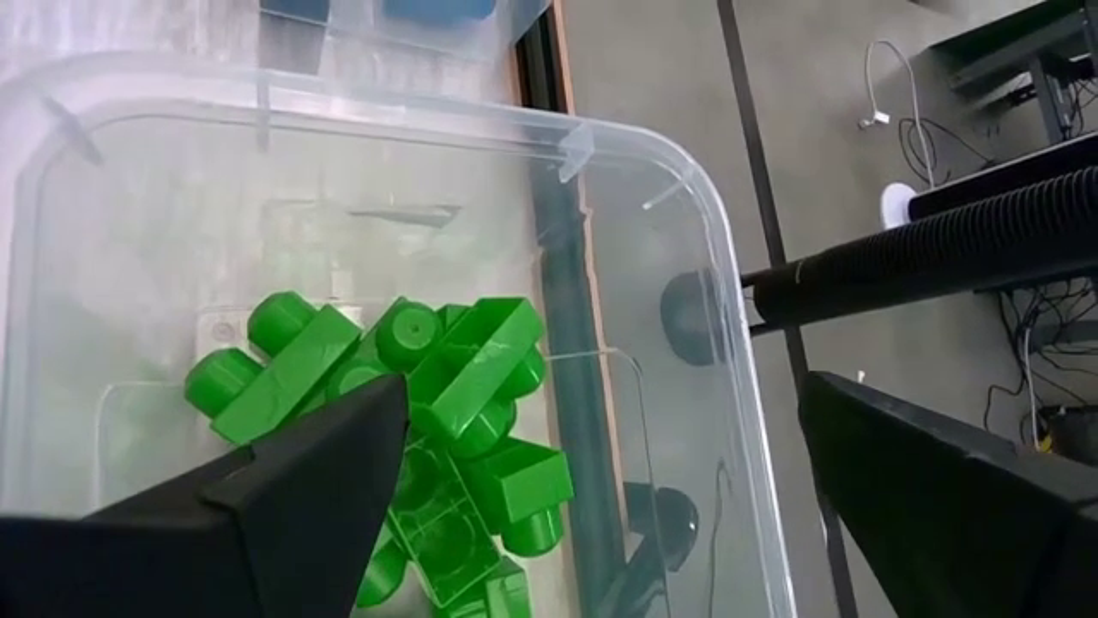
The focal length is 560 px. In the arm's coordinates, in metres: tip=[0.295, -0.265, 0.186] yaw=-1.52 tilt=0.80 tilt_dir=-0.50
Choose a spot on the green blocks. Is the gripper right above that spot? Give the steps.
Green blocks: pixel (431, 431)
Going straight down, the gripper lands at: (432, 442)
Gap right in the picture ≈ 0.001 m
Gap up in the picture ≈ 0.004 m
Picture right, in the arm's axes = (cos(yaw), sin(yaw)) = (cos(-1.52), sin(-1.52)) = (0.051, -0.999)
Picture up, in the arm's axes = (-sin(yaw), cos(yaw)) = (0.999, 0.051)
Move = gap right · picture right + gap up · picture up = 0.001 · (0.051, -0.999) + 0.004 · (0.999, 0.051) = (0.004, -0.001) m
New position = tip + move = (0.295, -0.265) + (0.004, -0.001) = (0.299, -0.266) m
Length of the move = √(0.004² + (-0.001)²) = 0.004 m
Lined up (within 0.02 m)? 0.004 < 0.02, so yes
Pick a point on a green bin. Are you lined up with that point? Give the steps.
Green bin: pixel (721, 258)
Going straight down, the gripper lands at: (432, 442)
Gap right in the picture ≈ 0.071 m
Gap up in the picture ≈ 0.055 m
Picture right, in the arm's axes = (cos(yaw), sin(yaw)) = (cos(-1.52), sin(-1.52)) = (0.051, -0.999)
Picture up, in the arm's axes = (-sin(yaw), cos(yaw)) = (0.999, 0.051)
Move = gap right · picture right + gap up · picture up = 0.071 · (0.051, -0.999) + 0.055 · (0.999, 0.051) = (0.059, -0.068) m
New position = tip + move = (0.295, -0.265) + (0.059, -0.068) = (0.354, -0.333) m
Length of the move = √(0.059² + (-0.068)²) = 0.090 m
Lined up (within 0.02 m)? 0.090 ≥ 0.02, so no
